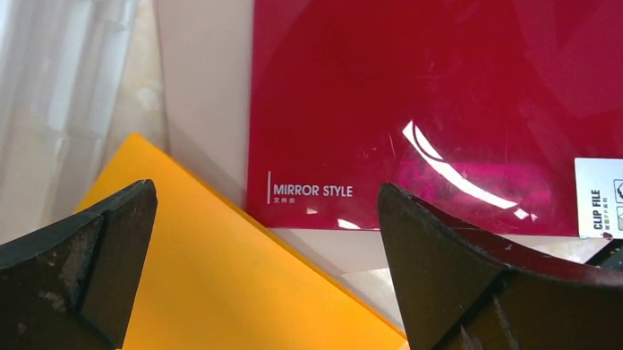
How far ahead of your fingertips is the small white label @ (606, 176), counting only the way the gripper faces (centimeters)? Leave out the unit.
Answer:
6.9
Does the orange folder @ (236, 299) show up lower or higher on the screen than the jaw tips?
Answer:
lower
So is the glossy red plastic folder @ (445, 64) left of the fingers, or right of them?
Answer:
right
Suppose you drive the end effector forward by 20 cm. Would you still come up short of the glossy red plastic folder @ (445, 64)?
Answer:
no
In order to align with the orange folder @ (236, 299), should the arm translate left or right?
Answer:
left
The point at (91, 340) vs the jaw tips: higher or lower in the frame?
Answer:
lower
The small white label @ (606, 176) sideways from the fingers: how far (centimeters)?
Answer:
23.3 right
